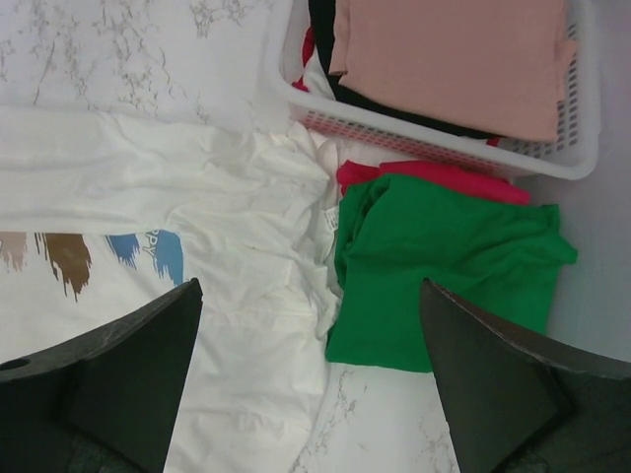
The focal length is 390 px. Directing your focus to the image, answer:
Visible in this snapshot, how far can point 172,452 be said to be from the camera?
0.346 metres

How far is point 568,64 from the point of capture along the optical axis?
42.6 centimetres

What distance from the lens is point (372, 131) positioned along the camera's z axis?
0.397 m

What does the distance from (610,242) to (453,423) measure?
37.0cm

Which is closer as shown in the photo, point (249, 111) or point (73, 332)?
point (73, 332)

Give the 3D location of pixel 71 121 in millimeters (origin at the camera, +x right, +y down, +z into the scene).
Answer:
(-254, -121, 399)

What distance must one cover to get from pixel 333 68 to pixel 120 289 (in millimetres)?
299

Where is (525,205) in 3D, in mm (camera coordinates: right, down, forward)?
(241, -36, 435)

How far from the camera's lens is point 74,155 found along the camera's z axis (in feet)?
1.279

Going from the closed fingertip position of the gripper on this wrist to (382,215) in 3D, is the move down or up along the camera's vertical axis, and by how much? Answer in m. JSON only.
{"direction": "up", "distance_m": 0.042}

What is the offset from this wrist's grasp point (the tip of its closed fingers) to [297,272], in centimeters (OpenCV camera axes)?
(-1.5, 1.5, 24.2)

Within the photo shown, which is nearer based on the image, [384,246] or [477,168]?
[384,246]

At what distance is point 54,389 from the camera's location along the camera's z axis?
2.57 inches

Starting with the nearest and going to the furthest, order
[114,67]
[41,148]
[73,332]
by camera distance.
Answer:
[73,332]
[41,148]
[114,67]

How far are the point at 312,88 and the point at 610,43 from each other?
12.86 inches

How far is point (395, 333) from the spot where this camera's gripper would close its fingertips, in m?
0.248

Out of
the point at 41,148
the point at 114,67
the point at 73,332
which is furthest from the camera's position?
the point at 114,67

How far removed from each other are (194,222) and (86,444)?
0.335m

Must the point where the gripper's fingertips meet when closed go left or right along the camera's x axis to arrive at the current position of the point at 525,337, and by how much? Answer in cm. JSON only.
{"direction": "right", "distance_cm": 5.1}

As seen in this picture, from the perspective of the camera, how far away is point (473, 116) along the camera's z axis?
1.266 ft

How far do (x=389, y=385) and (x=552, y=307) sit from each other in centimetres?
21.1

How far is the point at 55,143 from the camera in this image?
15.35 inches

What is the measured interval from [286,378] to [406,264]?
0.163m

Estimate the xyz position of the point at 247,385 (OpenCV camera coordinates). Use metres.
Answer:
(-0.063, 0.144, 0.371)

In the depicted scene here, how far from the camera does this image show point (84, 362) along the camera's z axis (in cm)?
7.6

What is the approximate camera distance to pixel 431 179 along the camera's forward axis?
1.358 feet
